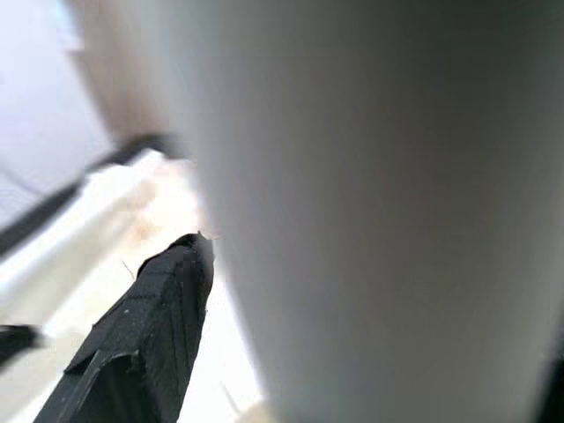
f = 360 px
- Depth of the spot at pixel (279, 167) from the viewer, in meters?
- 0.042 m, roughly.
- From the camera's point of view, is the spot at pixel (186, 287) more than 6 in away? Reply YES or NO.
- NO
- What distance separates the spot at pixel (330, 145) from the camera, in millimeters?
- Its depth is about 38 mm.
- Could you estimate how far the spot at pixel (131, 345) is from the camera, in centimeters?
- The camera is 5.9 cm from the spot at pixel (131, 345).
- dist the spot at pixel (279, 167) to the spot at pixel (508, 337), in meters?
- Around 0.042 m.
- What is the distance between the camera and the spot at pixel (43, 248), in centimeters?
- The spot at pixel (43, 248) sits about 39.3 cm away.
